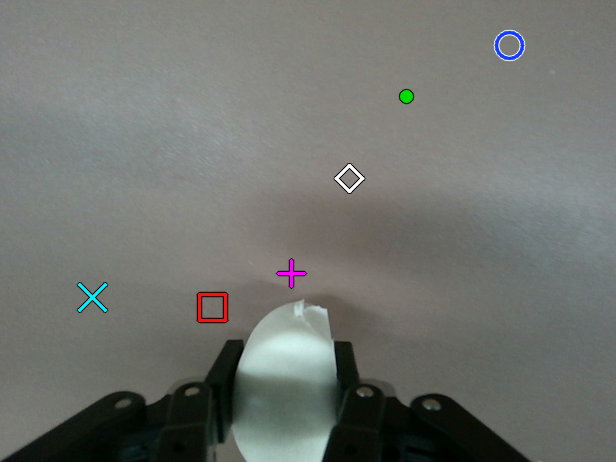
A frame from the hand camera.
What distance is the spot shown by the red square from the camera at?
Around 0.180 m.
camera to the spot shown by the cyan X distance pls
Around 0.181 m.
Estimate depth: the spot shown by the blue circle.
Around 0.160 m.
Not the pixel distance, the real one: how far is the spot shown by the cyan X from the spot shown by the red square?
Around 0.059 m.
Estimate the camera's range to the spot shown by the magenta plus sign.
Around 0.177 m.
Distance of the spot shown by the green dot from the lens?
Around 0.164 m.
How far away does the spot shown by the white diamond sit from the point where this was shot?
Around 0.170 m.
